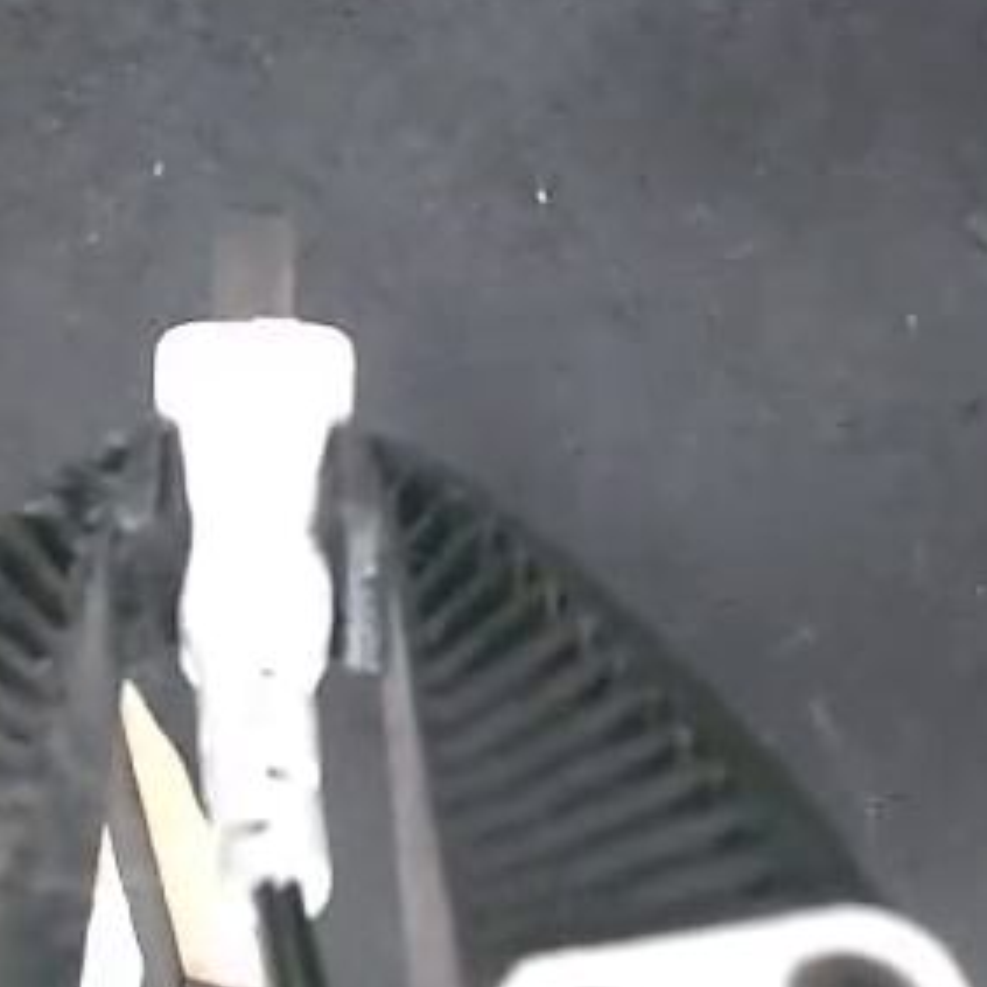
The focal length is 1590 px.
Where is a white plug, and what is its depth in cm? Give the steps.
Pixel: (250, 404)
Endpoints: (255, 320), (255, 883)
Size in pixels = 883 - 320 = 563 px
True size ≈ 4.3 cm
Distance from the camera = focal length · true size / size in pixels = 1590 · 4.3 / 563 = 12.1 cm
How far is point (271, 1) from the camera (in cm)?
17.5
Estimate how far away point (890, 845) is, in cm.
22.7
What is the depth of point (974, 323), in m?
0.190
